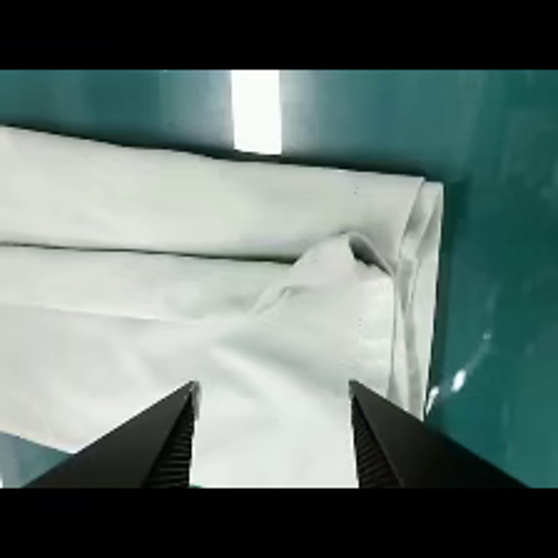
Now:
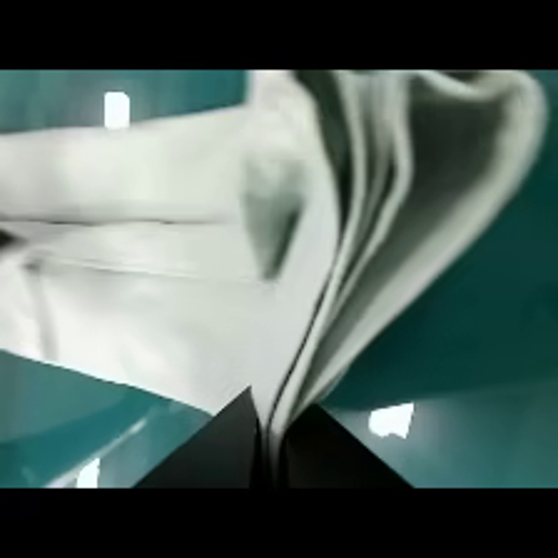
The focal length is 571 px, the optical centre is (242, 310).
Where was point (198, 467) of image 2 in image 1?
on the gripper
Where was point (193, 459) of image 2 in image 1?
on the gripper
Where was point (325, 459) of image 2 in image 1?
on the gripper
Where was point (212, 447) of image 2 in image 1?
on the gripper
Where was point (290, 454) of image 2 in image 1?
on the gripper
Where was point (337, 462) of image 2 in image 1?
on the gripper
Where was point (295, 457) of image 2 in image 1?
on the gripper
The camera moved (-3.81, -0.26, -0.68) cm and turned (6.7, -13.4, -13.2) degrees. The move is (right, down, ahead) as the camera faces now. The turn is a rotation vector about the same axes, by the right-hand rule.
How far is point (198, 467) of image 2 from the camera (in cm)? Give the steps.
Match in image 1: it moves with the camera, so can't triangulate
Depth by eye ≈ 11.2 cm
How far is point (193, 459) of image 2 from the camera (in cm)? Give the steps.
Match in image 1: it moves with the camera, so can't triangulate
Depth by eye ≈ 11.6 cm
